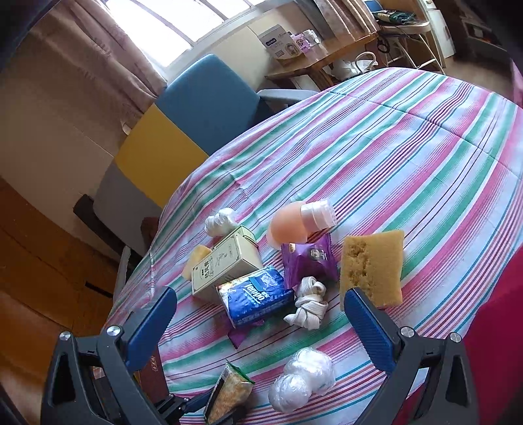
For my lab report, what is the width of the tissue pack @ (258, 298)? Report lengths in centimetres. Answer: Around 6.8 centimetres
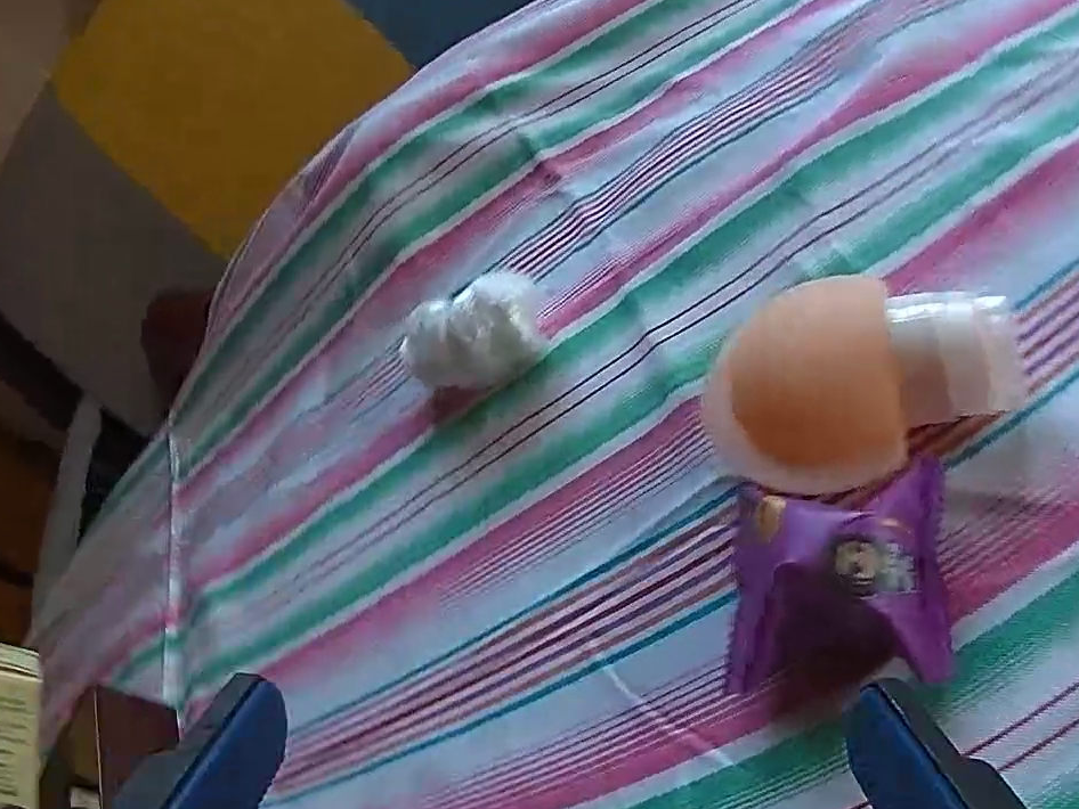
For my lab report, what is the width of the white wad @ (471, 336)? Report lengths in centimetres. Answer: Around 4.4 centimetres
